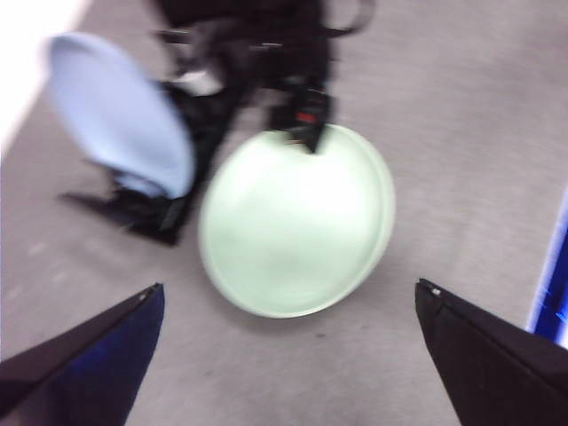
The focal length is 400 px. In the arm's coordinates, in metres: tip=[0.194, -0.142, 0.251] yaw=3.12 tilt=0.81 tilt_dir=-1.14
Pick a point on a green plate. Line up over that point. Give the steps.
Green plate: pixel (296, 222)
Going straight down, the gripper lands at: (414, 334)
Error right in the picture ≈ -0.103 m
Error up in the picture ≈ 0.114 m
Picture right, in the arm's axes = (cos(yaw), sin(yaw)) = (cos(3.12), sin(3.12)) = (-1.000, 0.022)
Picture up, in the arm's axes = (-sin(yaw), cos(yaw)) = (-0.022, -1.000)
Move = error right × picture right + error up × picture up = -0.103 × (-1.000, 0.022) + 0.114 × (-0.022, -1.000) = (0.100, -0.116) m
New position = tip + move = (0.194, -0.142) + (0.100, -0.116) = (0.294, -0.258) m
Length of the move = √(0.100² + (-0.116)²) = 0.153 m
Lined up already (within 0.02 m)? 0.153 ≥ 0.02, so no
